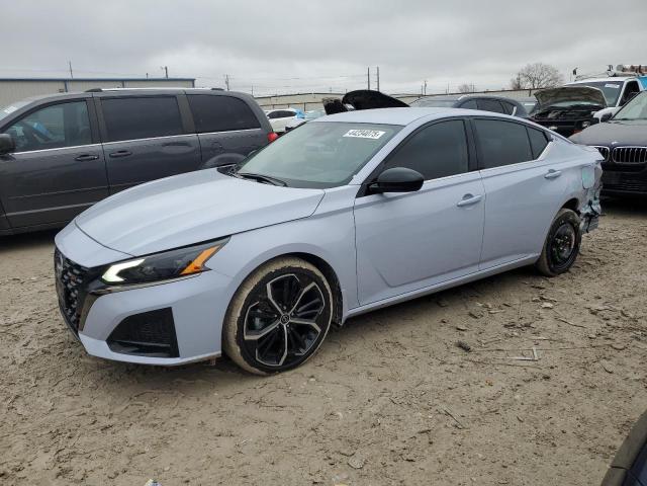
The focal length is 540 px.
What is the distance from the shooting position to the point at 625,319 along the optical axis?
4.09m

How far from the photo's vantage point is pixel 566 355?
11.7ft

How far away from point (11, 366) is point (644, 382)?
12.8 feet

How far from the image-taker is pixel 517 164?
14.6 feet

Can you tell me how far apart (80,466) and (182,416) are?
0.55 meters

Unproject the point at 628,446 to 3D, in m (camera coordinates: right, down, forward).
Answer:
(0.95, 0.63, 1.69)

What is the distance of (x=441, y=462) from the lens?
256 centimetres

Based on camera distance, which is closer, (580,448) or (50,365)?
(580,448)

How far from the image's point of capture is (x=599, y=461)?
2557 mm

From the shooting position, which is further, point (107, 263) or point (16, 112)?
point (16, 112)

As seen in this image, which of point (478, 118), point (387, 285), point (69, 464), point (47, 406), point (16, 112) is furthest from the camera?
point (16, 112)

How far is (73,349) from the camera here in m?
3.67

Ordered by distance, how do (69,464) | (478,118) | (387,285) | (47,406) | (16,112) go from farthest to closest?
1. (16,112)
2. (478,118)
3. (387,285)
4. (47,406)
5. (69,464)

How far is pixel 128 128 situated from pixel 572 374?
5494 millimetres

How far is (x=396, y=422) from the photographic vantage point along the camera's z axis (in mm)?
2844

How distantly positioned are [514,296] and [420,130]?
168 centimetres

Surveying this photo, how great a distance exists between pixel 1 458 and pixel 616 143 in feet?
25.0

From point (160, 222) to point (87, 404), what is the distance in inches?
43.2

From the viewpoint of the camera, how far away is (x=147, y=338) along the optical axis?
291 cm

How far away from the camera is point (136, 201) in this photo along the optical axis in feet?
12.0

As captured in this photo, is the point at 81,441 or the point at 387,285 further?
the point at 387,285

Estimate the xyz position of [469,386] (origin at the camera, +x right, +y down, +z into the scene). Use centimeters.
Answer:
(86, 84, 319)

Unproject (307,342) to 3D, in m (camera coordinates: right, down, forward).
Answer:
(-0.10, 0.62, 3.38)
